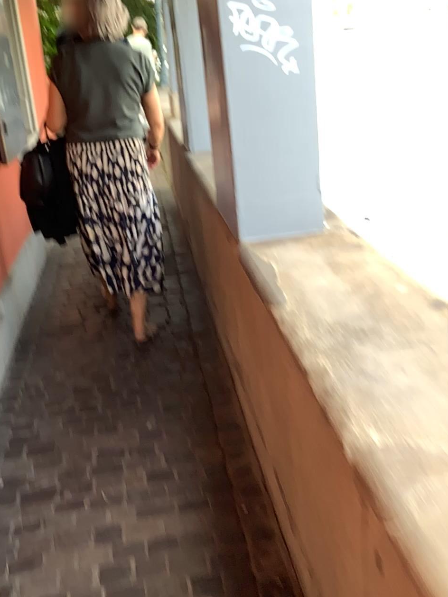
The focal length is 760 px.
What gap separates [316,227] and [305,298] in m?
0.66

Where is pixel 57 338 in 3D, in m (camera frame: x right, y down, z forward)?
(-0.86, 0.21, 3.88)

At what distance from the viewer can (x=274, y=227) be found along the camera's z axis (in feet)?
8.12

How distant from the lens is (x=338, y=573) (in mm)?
1528

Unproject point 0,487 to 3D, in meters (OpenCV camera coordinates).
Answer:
(-0.76, 0.64, 2.54)

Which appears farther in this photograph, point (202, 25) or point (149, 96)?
point (149, 96)

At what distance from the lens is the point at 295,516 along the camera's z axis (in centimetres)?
188

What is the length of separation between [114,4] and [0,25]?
1.00 m

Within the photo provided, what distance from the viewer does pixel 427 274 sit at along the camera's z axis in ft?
6.68

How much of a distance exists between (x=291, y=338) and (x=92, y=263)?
7.02 feet

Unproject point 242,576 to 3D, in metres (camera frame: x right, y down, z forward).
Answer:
(0.05, 0.75, 2.06)

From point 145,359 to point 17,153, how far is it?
1392mm

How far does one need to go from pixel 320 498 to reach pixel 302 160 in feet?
3.91

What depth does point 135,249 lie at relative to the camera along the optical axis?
359 centimetres

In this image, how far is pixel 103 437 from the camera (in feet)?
9.29

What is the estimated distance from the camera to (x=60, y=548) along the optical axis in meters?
2.22

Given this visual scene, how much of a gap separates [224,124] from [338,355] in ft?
3.38

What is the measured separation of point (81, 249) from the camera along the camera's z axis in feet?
12.2

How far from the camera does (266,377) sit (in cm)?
219
